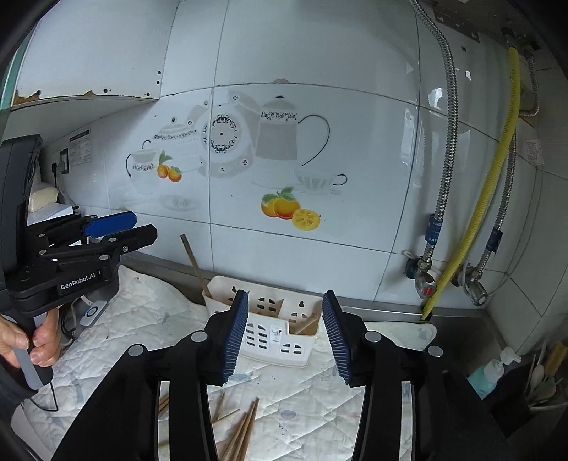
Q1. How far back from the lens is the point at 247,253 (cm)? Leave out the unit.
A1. 40.4

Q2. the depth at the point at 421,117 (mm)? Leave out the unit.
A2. 243

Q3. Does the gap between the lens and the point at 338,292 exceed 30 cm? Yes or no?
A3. yes

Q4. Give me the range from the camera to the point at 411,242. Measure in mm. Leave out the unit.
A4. 329

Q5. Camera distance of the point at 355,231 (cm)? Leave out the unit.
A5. 34.4

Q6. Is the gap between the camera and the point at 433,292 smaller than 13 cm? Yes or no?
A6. no

